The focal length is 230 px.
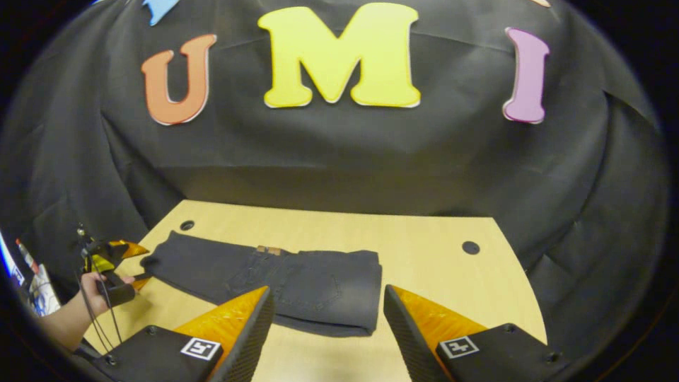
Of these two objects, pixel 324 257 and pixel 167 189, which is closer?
pixel 324 257

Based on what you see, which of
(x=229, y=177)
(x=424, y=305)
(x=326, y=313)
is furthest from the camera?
(x=229, y=177)

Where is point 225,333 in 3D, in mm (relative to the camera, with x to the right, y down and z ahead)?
(-53, 77, 79)

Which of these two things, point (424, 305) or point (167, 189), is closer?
point (424, 305)

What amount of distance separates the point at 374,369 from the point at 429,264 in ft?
0.997

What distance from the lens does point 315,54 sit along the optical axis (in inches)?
16.86

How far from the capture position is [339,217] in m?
0.661

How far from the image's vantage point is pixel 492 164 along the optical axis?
0.519 meters

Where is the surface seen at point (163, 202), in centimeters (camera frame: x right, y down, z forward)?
(-72.0, 4.7, 73.5)

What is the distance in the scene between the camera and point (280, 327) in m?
0.343

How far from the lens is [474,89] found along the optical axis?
409 mm

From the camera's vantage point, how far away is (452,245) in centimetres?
54.5

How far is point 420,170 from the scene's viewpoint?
1.849 feet

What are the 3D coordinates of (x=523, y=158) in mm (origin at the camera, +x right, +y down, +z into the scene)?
(517, -110, 486)

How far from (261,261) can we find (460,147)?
565mm

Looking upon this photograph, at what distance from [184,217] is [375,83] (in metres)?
0.751

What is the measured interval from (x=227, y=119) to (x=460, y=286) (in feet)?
2.452

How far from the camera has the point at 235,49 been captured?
438mm

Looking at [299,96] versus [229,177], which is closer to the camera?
[299,96]

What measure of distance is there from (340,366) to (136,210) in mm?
1014

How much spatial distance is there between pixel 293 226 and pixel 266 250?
128 mm

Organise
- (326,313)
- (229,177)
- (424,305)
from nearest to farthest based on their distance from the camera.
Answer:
1. (424,305)
2. (326,313)
3. (229,177)

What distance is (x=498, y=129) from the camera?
45.5 cm
